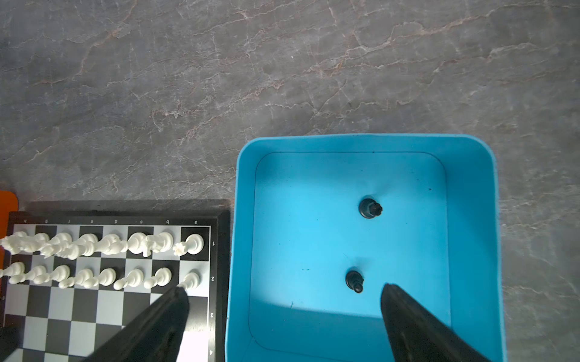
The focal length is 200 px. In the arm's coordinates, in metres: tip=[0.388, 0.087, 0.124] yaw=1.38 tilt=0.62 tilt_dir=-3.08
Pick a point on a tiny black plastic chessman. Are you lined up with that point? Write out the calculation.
Tiny black plastic chessman: pixel (369, 207)
Going straight down, the gripper lands at: (300, 248)
Offset right in the picture ~ 0.061 m
Offset up in the picture ~ 0.037 m
Picture right, in the arm's axes = (cos(yaw), sin(yaw)) = (cos(1.38), sin(1.38)) = (0.190, 0.982)
Picture up, in the arm's axes = (-sin(yaw), cos(yaw)) = (-0.982, 0.190)
Move = offset right * picture right + offset up * picture up = 0.061 * (0.190, 0.982) + 0.037 * (-0.982, 0.190) = (-0.025, 0.067) m
Goal = tip + move = (0.388, 0.087) + (-0.025, 0.067) = (0.363, 0.154) m
Length of the move = sqrt((-0.025)**2 + 0.067**2) = 0.072 m
Lined up (within 0.02 m)? 0.072 >= 0.02, so no
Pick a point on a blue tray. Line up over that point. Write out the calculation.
Blue tray: pixel (427, 246)
Going straight down, the gripper lands at: (300, 248)
Offset right in the picture ~ 0.116 m
Offset up in the picture ~ 0.005 m
Picture right, in the arm's axes = (cos(yaw), sin(yaw)) = (cos(1.38), sin(1.38)) = (0.190, 0.982)
Picture up, in the arm's axes = (-sin(yaw), cos(yaw)) = (-0.982, 0.190)
Move = offset right * picture right + offset up * picture up = 0.116 * (0.190, 0.982) + 0.005 * (-0.982, 0.190) = (0.017, 0.115) m
Goal = tip + move = (0.388, 0.087) + (0.017, 0.115) = (0.405, 0.202) m
Length of the move = sqrt(0.017**2 + 0.115**2) = 0.116 m
Lined up before the move (within 0.02 m)? 0.116 >= 0.02, so no
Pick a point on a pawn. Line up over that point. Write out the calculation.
Pawn: pixel (162, 278)
Going straight down, the gripper lands at: (300, 248)
Offset right in the picture ~ -0.133 m
Offset up in the picture ~ -0.026 m
Picture right, in the arm's axes = (cos(yaw), sin(yaw)) = (cos(1.38), sin(1.38)) = (0.190, 0.982)
Picture up, in the arm's axes = (-sin(yaw), cos(yaw)) = (-0.982, 0.190)
Move = offset right * picture right + offset up * picture up = -0.133 * (0.190, 0.982) + (-0.026) * (-0.982, 0.190) = (0.000, -0.136) m
Goal = tip + move = (0.388, 0.087) + (0.000, -0.136) = (0.388, -0.049) m
Length of the move = sqrt(0.000**2 + (-0.136)**2) = 0.136 m
Lined up before the move (within 0.02 m)? 0.136 >= 0.02, so no
